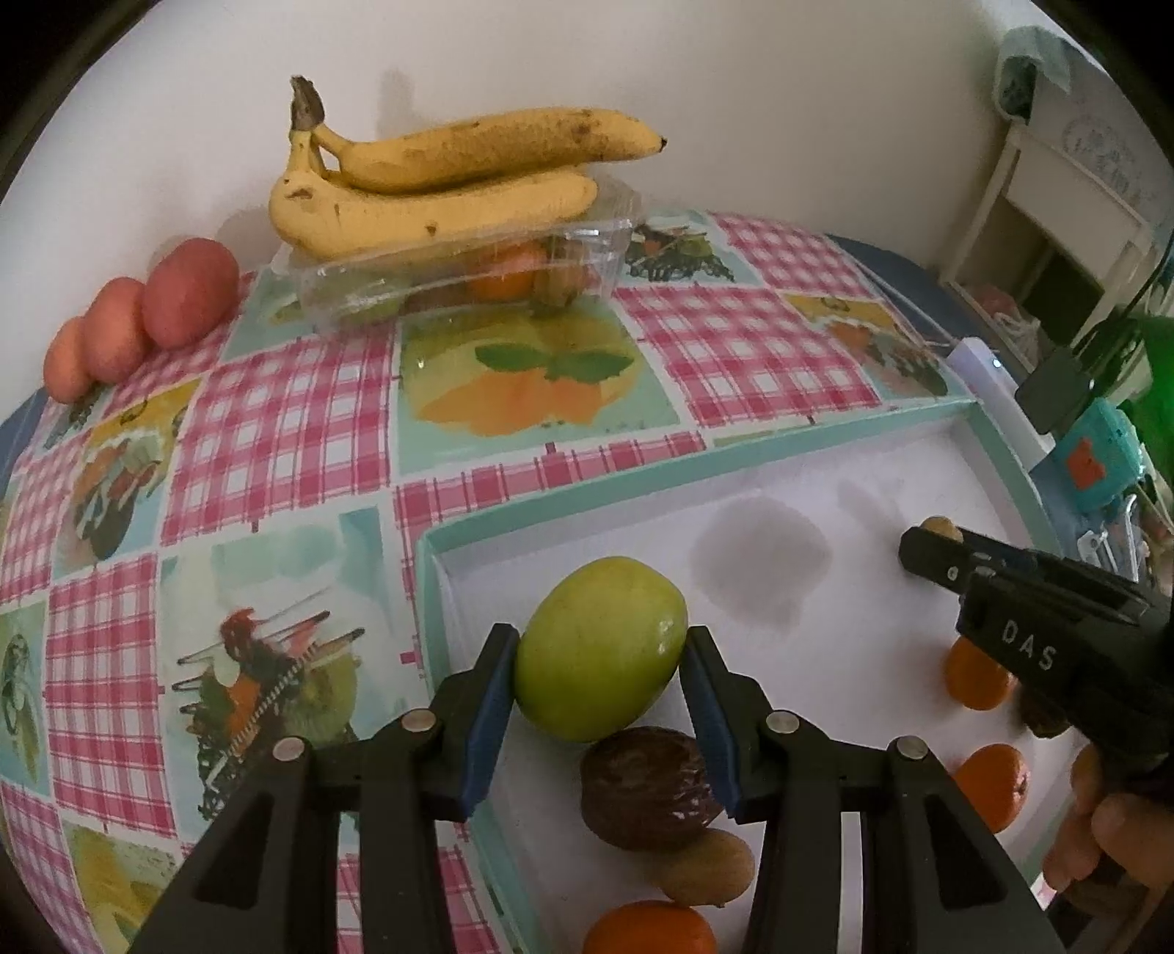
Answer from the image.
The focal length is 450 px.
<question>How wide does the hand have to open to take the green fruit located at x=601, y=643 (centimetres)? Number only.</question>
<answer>3.5</answer>
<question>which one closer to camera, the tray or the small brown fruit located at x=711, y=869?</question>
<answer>small brown fruit</answer>
